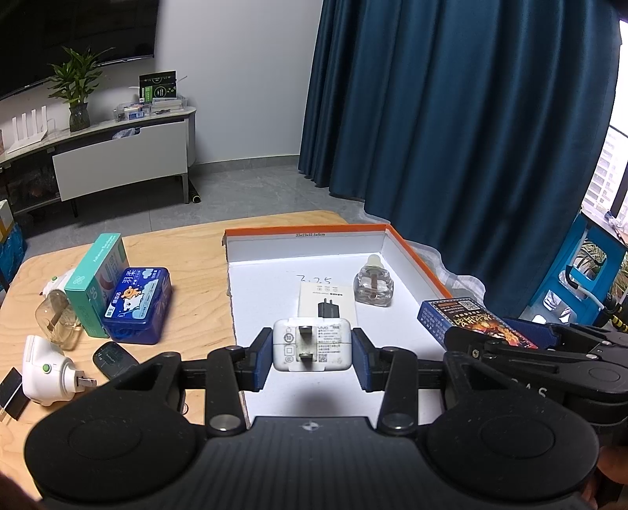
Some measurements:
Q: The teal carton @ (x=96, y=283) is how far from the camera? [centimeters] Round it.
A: Approximately 22 centimeters.
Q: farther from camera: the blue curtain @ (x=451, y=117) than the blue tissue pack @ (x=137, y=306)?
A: Yes.
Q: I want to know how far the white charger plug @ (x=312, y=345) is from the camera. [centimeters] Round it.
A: Approximately 14 centimeters.
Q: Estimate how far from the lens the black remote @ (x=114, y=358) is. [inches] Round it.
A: Approximately 8 inches.
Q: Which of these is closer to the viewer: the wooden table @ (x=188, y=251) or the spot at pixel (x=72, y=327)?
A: The spot at pixel (x=72, y=327).
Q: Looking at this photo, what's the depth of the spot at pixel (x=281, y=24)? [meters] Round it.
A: Approximately 1.18 meters.
